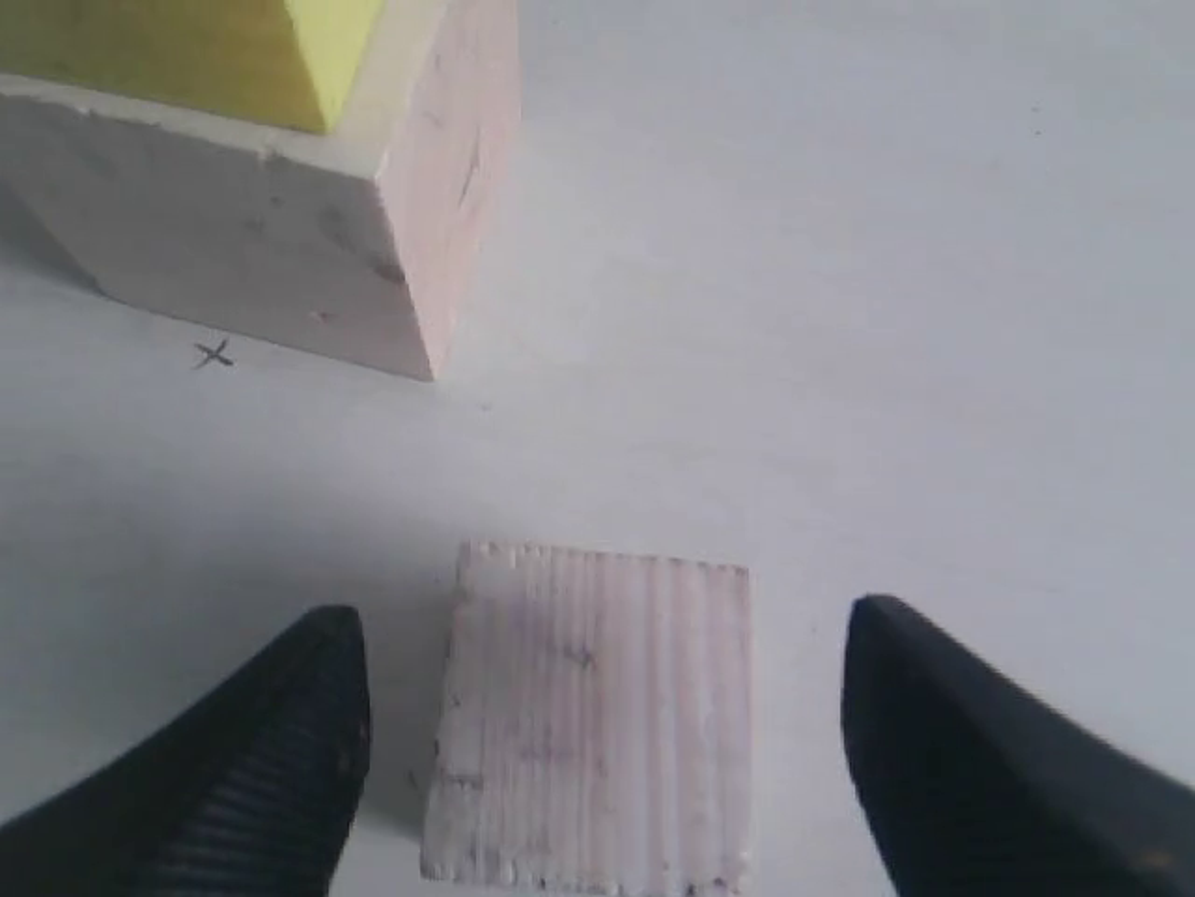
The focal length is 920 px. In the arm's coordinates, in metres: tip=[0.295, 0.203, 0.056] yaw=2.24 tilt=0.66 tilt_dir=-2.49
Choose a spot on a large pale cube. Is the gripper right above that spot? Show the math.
Large pale cube: pixel (329, 243)
Where the gripper would land: (596, 678)
Offset right in the picture ≈ -0.049 m
Offset up in the picture ≈ 0.075 m
Picture right, in the arm's axes = (cos(yaw), sin(yaw)) = (cos(2.24), sin(2.24)) = (-0.620, 0.784)
Picture up, in the arm's axes = (-sin(yaw), cos(yaw)) = (-0.784, -0.620)
Move = offset right × picture right + offset up × picture up = -0.049 × (-0.620, 0.784) + 0.075 × (-0.784, -0.620) = (-0.028, -0.085) m
New position = tip + move = (0.295, 0.203) + (-0.028, -0.085) = (0.267, 0.118) m
Distance to move = √((-0.028)² + (-0.085)²) = 0.089 m
Lined up (within 0.02 m)? 0.089 ≥ 0.02, so no
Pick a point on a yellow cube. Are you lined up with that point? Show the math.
Yellow cube: pixel (258, 60)
Where the gripper would land: (596, 678)
Offset right in the picture ≈ -0.052 m
Offset up in the picture ≈ 0.083 m
Picture right, in the arm's axes = (cos(yaw), sin(yaw)) = (cos(2.24), sin(2.24)) = (-0.620, 0.784)
Picture up, in the arm's axes = (-sin(yaw), cos(yaw)) = (-0.784, -0.620)
Move = offset right × picture right + offset up × picture up = -0.052 × (-0.620, 0.784) + 0.083 × (-0.784, -0.620) = (-0.033, -0.092) m
New position = tip + move = (0.295, 0.203) + (-0.033, -0.092) = (0.262, 0.111) m
Distance to move = √((-0.033)² + (-0.092)²) = 0.098 m
Lined up (within 0.02 m)? 0.098 ≥ 0.02, so no
